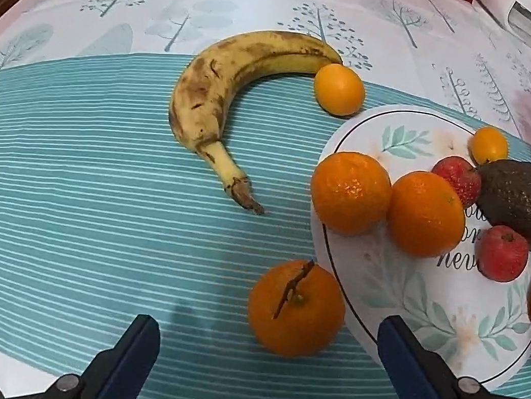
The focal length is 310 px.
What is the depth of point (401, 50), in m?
0.241
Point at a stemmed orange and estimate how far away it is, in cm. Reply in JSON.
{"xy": [296, 309], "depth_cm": 11.2}
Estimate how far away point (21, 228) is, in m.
0.144
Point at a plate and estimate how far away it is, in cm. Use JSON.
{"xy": [445, 329], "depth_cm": 14.5}
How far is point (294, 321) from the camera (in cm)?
11.2
